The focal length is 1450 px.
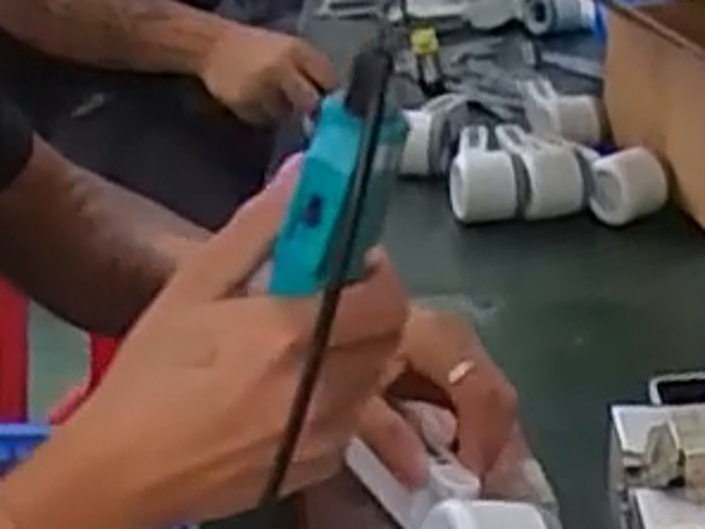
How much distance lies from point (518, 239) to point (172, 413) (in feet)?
2.23

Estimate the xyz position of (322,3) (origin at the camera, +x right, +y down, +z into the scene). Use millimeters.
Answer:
(-37, -333, 1873)

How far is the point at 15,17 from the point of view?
139.4 cm

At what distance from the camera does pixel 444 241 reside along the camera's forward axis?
1190mm

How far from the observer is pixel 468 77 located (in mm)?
1602

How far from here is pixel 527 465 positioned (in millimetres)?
784

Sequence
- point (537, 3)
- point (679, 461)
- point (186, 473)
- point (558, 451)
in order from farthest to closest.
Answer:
point (537, 3) → point (558, 451) → point (679, 461) → point (186, 473)

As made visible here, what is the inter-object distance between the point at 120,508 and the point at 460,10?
4.559 feet

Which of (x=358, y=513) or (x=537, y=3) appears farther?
(x=537, y=3)

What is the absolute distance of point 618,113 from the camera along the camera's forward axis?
1.33 metres

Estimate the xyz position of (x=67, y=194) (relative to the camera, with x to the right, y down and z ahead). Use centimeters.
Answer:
(-16.9, -4.2, 87.8)

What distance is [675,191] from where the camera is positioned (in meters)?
1.27

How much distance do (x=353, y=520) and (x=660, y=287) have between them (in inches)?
19.79

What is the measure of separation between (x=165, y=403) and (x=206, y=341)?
2.8 cm

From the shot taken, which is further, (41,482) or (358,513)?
(358,513)

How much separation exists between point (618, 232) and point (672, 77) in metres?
0.18

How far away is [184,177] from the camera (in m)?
1.55

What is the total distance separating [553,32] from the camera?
1.82m

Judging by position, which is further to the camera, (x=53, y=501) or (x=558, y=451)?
(x=558, y=451)

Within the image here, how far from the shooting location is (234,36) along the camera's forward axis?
131.5 cm

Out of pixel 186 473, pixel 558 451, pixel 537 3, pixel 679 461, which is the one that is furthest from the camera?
pixel 537 3

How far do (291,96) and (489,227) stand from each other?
0.23 m

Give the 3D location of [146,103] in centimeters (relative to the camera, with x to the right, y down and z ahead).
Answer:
(-20.9, -16.3, 150.2)
